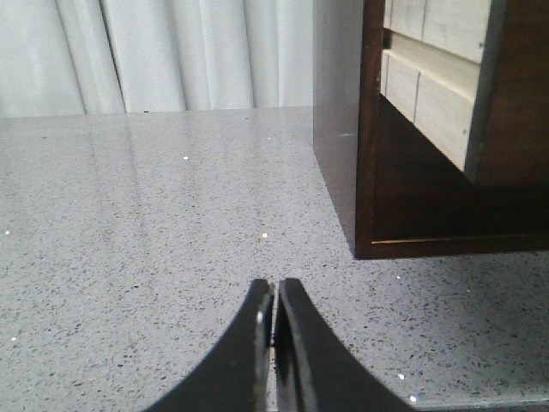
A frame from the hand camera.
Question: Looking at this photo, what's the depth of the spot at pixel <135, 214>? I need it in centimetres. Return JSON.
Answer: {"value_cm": 38.3}

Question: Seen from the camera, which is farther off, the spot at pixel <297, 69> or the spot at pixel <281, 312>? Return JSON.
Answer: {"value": "spot at pixel <297, 69>"}

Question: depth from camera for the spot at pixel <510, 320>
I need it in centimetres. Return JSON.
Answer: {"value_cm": 23.4}

